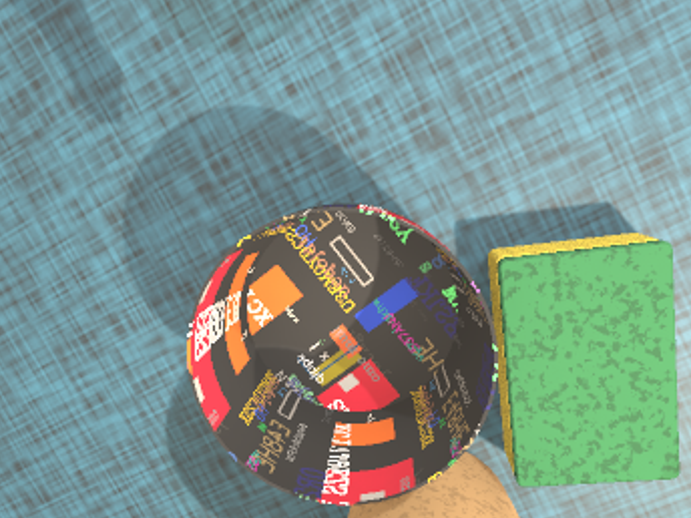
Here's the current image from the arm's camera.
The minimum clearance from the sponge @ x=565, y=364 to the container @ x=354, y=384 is 1.4 centimeters.
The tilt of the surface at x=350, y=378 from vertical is 90°.
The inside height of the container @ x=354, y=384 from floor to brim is 7.8 centimeters.
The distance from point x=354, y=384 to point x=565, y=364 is 10.2 centimeters.
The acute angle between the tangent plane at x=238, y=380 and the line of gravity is 4°.
